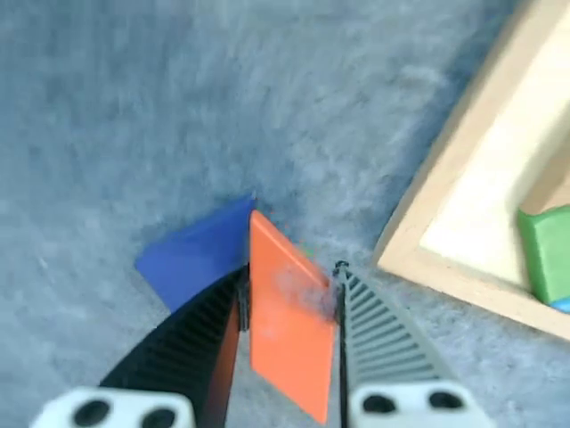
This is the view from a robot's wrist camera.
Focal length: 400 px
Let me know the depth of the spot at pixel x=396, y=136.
Maybe 126 mm.

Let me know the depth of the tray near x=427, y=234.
Maybe 136 mm.

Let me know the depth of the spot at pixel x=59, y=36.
Maybe 116 mm.

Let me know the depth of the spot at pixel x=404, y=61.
Maybe 118 mm.

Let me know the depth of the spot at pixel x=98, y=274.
Maybe 148 mm.

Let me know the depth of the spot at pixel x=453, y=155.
Maybe 120 mm.

